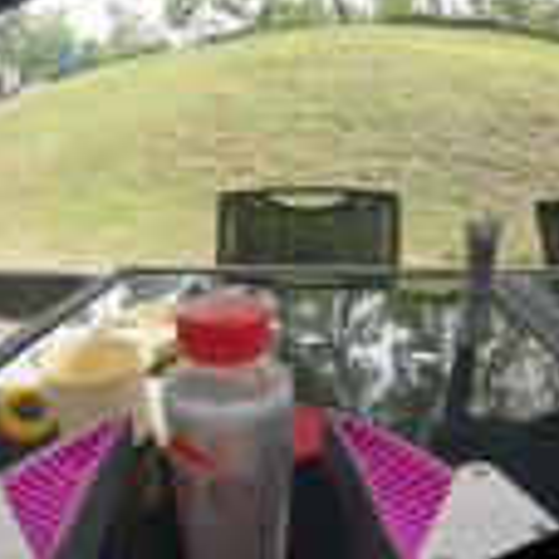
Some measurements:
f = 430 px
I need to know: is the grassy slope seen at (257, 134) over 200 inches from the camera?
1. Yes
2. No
2.
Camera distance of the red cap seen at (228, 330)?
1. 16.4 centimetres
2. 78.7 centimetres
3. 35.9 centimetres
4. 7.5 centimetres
1.
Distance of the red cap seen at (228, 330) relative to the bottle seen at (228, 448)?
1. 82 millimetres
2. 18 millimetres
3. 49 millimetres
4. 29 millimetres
3.
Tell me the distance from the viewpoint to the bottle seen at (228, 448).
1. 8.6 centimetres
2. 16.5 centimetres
2.
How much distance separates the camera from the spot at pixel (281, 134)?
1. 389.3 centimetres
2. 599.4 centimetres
1.
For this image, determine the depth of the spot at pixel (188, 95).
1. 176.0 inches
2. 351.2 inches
1.
